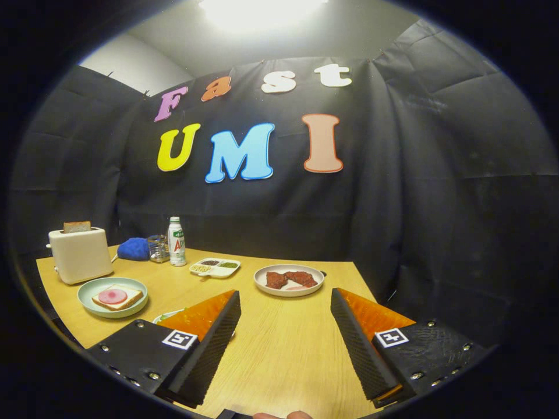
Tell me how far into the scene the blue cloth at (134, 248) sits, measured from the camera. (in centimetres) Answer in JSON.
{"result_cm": 60.4}
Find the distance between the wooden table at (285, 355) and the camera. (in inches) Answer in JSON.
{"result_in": 8.1}
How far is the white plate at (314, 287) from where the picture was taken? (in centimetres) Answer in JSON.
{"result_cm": 44.1}
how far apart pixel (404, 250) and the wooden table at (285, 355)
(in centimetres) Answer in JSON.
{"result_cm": 64.5}
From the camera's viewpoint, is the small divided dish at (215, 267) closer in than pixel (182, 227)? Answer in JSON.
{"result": true}
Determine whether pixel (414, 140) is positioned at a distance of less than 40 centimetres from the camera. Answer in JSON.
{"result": false}
